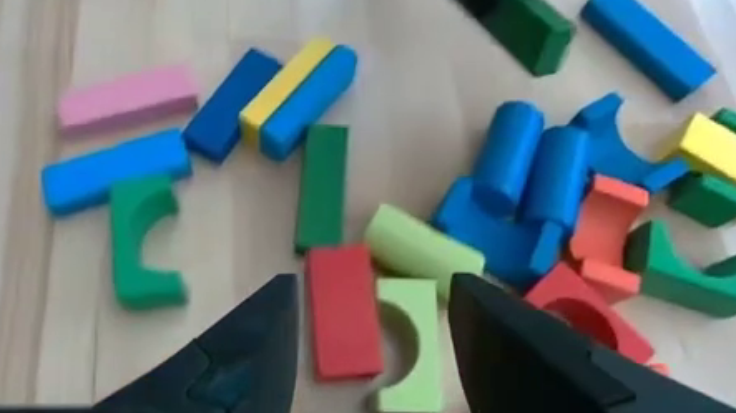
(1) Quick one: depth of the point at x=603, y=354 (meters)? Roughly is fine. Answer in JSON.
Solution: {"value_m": 0.07}
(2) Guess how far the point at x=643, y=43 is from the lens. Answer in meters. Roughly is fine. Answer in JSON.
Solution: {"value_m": 0.36}
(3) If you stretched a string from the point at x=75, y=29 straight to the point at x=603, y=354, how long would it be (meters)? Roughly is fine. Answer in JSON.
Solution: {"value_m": 0.35}
